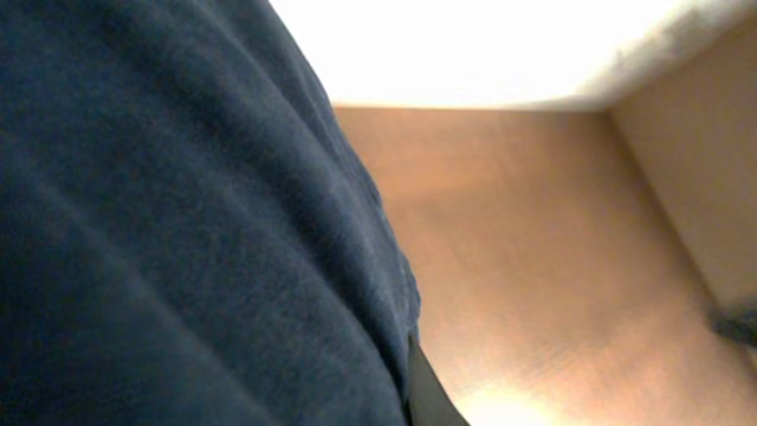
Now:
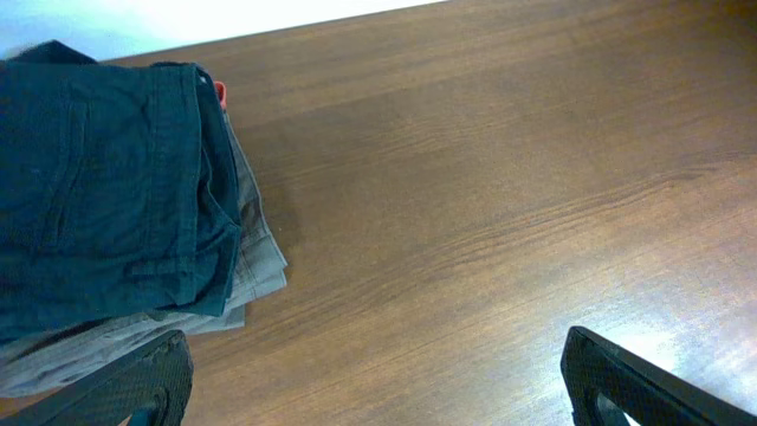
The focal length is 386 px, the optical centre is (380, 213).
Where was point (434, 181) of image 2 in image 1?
hidden
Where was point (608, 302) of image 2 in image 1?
out of view
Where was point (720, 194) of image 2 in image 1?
[630, 352]
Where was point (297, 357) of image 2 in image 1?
out of view
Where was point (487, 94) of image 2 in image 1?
[421, 225]
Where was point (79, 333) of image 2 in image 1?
out of view
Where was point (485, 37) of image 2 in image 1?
[420, 150]
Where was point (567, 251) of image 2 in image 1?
out of view
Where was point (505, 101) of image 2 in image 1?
[440, 235]
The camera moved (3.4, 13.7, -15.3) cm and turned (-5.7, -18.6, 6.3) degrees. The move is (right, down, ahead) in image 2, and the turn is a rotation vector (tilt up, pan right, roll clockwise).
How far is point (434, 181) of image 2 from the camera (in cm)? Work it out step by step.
Match in image 1: hidden, so can't triangulate
Depth: about 52.0 cm
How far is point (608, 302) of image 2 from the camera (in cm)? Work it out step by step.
Match in image 1: out of view, so can't triangulate
Depth: about 50.0 cm
